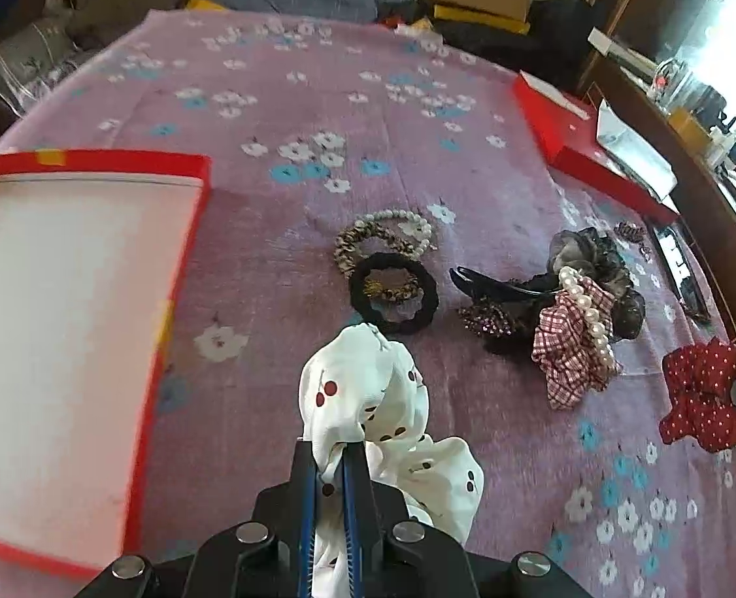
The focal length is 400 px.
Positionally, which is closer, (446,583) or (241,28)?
(446,583)

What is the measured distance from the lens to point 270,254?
0.26m

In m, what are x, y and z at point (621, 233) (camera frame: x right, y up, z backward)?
(0.301, 0.086, -0.404)

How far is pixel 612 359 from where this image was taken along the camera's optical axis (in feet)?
0.75

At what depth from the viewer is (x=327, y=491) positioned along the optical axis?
0.10 meters

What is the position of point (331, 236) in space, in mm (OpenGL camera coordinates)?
(-25, 44, -277)

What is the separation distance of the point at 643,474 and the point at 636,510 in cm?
3.1

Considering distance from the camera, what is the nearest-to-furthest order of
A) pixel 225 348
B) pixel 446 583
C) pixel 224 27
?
pixel 446 583, pixel 225 348, pixel 224 27

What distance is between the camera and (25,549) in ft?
0.37

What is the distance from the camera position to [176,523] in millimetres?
153

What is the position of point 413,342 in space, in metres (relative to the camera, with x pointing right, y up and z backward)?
(0.028, -0.026, -0.246)

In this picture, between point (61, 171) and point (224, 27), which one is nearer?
point (61, 171)

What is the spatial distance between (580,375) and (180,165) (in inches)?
11.91

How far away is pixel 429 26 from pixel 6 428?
4.222 feet

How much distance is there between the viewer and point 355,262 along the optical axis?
0.26 meters

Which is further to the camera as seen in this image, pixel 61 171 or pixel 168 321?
pixel 61 171

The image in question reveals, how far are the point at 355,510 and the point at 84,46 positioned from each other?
5.916ft

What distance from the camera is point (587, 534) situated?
0.20 meters

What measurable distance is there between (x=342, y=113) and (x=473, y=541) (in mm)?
382

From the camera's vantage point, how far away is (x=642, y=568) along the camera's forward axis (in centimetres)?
19.4

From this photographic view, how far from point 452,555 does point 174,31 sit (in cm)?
65.5

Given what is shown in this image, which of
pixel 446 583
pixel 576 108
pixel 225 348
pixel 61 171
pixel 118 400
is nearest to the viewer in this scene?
pixel 446 583

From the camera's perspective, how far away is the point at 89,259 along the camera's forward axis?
210 mm
